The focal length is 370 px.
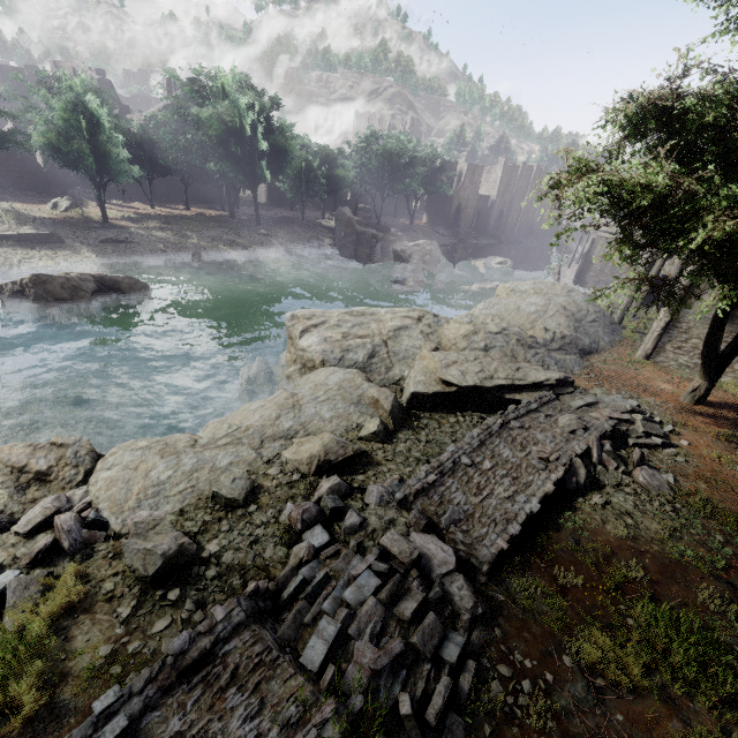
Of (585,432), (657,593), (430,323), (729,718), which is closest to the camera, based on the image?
(729,718)

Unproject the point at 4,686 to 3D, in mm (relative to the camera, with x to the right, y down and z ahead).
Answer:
(-4234, 3686, 4281)

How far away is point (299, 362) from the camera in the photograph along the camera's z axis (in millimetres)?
14125

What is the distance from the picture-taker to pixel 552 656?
16.1 feet

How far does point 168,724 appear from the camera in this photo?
377cm

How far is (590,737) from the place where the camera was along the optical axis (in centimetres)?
411

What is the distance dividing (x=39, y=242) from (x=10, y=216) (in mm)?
3330

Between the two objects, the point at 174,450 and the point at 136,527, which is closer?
the point at 136,527

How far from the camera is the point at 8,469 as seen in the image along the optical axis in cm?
780

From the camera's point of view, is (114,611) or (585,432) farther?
(585,432)

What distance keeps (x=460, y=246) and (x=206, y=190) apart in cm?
3714

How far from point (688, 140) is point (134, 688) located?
1665cm

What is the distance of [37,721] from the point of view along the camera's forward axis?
406cm

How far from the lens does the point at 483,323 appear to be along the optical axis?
1535 centimetres

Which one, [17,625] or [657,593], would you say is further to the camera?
[657,593]

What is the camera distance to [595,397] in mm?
12234

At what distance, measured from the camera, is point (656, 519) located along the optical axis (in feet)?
23.9

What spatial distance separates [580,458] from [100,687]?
953cm

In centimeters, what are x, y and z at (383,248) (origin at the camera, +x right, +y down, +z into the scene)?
(182, -1522, 4659)

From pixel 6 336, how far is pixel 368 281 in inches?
915

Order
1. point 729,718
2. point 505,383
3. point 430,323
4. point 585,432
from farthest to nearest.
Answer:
point 430,323
point 505,383
point 585,432
point 729,718

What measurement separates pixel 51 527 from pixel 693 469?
566 inches

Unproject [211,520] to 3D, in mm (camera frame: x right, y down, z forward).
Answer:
(-2856, 2751, 6695)
